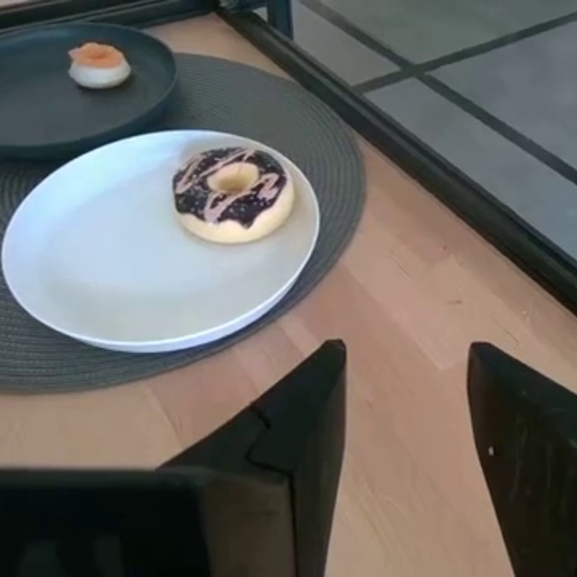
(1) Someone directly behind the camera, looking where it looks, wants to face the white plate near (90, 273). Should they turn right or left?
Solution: left
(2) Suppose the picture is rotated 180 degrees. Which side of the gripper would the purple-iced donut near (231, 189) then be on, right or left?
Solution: right
